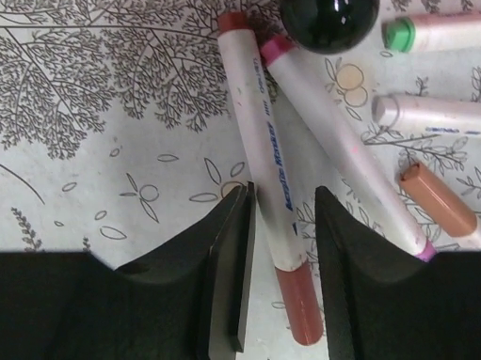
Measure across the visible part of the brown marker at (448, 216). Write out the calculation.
Actual size ≈ 1.2 cm
Edge pixels: (440, 225), (463, 202)
Size in pixels = √((463 − 440)² + (225 − 202)²) = 33 px
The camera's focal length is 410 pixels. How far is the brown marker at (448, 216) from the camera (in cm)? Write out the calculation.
Depth = focal length × actual size / size in pixels = 410 × 1.2 / 33 = 14.9 cm
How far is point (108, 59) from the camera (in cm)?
14.6
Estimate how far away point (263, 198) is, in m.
0.15
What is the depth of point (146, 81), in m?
0.15
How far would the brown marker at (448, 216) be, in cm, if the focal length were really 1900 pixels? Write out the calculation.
Depth = focal length × actual size / size in pixels = 1900 × 1.2 / 33 = 69.1 cm
